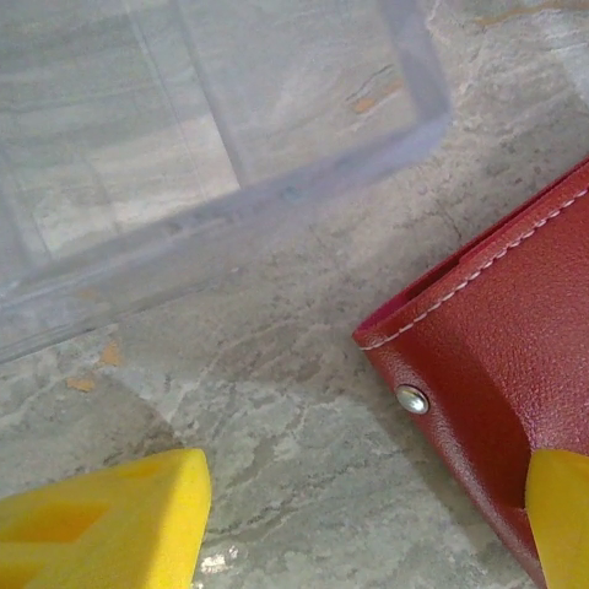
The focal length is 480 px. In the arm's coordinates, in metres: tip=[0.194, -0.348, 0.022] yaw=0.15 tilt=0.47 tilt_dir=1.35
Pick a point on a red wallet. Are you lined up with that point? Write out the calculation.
Red wallet: pixel (582, 330)
Spot straight below the gripper: (360, 461)
Offset right in the picture ≈ 0.040 m
Offset up in the picture ≈ 0.028 m
Picture right, in the arm's axes = (cos(yaw), sin(yaw)) = (cos(0.15), sin(0.15)) = (0.989, 0.149)
Picture up, in the arm's axes = (-sin(yaw), cos(yaw)) = (-0.149, 0.989)
Move = offset right × picture right + offset up × picture up = 0.040 × (0.989, 0.149) + 0.028 × (-0.149, 0.989) = (0.035, 0.034) m
New position = tip + move = (0.194, -0.348) + (0.035, 0.034) = (0.229, -0.314) m
Length of the move = √(0.035² + 0.034²) = 0.049 m
Lined up (within 0.02 m)? 0.049 ≥ 0.02, so no
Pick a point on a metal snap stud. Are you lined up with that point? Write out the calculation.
Metal snap stud: pixel (412, 399)
Spot straight below the gripper: (360, 461)
Offset right in the picture ≈ 0.008 m
Offset up in the picture ≈ 0.016 m
Picture right, in the arm's axes = (cos(yaw), sin(yaw)) = (cos(0.15), sin(0.15)) = (0.989, 0.149)
Picture up, in the arm's axes = (-sin(yaw), cos(yaw)) = (-0.149, 0.989)
Move = offset right × picture right + offset up × picture up = 0.008 × (0.989, 0.149) + 0.016 × (-0.149, 0.989) = (0.006, 0.017) m
New position = tip + move = (0.194, -0.348) + (0.006, 0.017) = (0.200, -0.331) m
Length of the move = √(0.006² + 0.017²) = 0.018 m
Lined up (within 0.02 m)? 0.018 < 0.02, so yes
